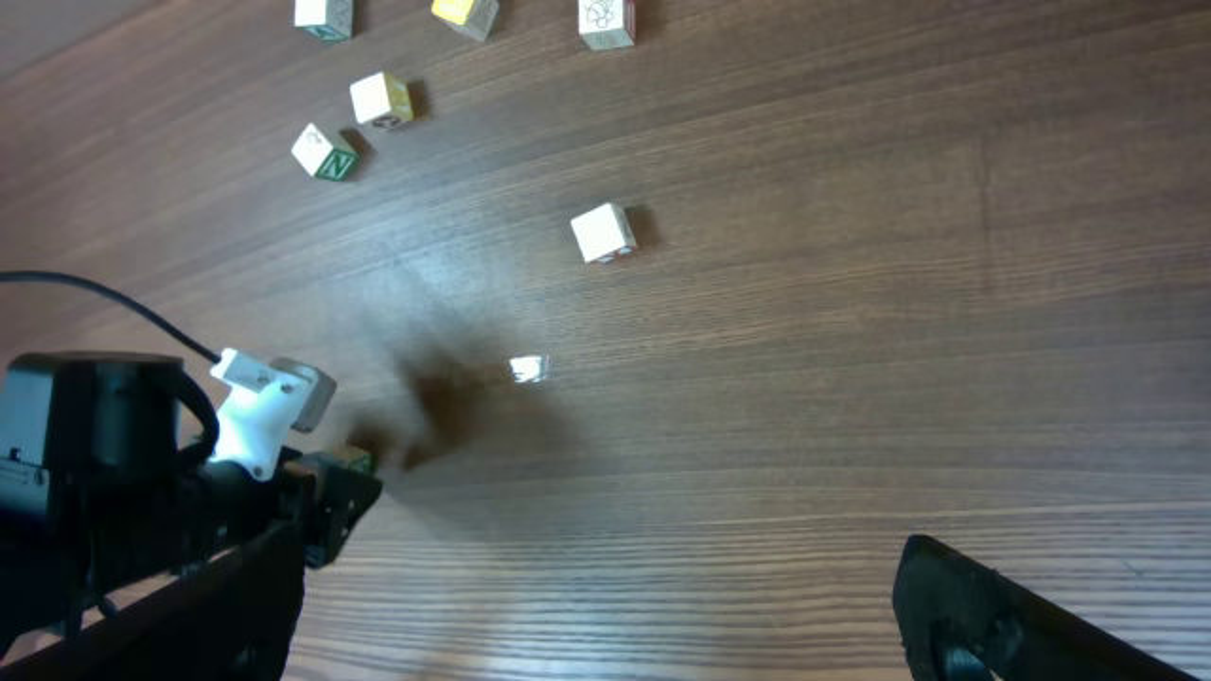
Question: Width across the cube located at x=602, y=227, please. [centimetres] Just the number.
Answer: 3.5

